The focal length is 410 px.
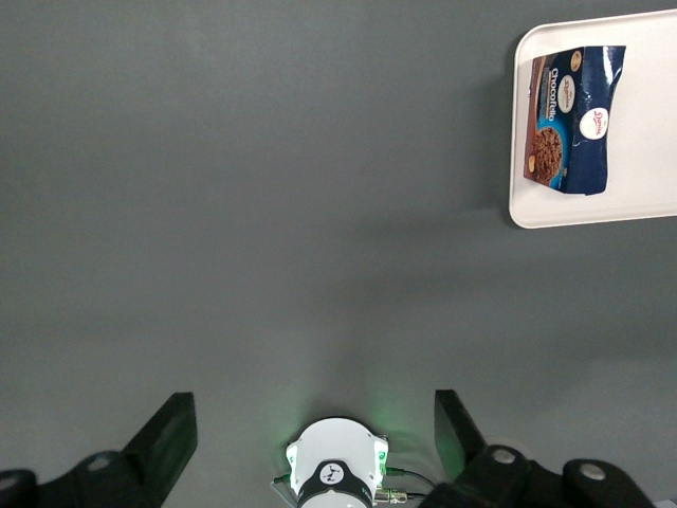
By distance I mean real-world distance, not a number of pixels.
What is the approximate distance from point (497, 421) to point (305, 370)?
358mm

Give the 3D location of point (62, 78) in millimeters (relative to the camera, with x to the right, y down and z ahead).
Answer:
(-369, -239, 540)

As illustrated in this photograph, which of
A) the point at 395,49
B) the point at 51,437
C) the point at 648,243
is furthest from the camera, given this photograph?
the point at 51,437

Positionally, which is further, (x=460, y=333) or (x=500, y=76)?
(x=460, y=333)

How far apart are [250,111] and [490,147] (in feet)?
1.089

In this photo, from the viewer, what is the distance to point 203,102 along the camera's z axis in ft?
1.798

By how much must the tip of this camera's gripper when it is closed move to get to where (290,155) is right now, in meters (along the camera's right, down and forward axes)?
(-0.059, -0.198, 0.409)

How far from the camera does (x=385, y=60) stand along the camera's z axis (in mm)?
526

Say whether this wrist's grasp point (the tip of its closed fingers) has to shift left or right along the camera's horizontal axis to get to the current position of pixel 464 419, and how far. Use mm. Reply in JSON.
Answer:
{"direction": "right", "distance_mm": 49}

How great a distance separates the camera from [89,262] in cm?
63.9

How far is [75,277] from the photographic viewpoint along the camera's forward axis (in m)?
0.648

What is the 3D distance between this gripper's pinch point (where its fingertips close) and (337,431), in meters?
0.613

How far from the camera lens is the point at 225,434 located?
75.5 cm

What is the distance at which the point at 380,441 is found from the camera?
0.742 m

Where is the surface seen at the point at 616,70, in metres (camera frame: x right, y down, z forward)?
(0.282, -0.195, 0.420)

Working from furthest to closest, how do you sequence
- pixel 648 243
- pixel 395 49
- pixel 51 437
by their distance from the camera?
pixel 51 437 > pixel 648 243 > pixel 395 49

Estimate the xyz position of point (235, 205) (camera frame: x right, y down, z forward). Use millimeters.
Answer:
(-156, -79, 603)

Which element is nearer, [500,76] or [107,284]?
[500,76]

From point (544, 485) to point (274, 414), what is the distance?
27.45 inches

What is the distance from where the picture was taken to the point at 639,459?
0.757 meters

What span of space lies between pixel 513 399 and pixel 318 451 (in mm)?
350

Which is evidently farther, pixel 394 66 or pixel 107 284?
pixel 107 284

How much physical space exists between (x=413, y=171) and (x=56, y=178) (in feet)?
1.684

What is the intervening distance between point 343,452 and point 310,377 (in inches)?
5.35

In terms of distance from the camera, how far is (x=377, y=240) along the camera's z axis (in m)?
0.616

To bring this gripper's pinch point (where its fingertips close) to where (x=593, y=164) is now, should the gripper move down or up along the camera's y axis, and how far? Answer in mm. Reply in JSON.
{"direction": "up", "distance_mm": 158}

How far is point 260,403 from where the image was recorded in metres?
0.729
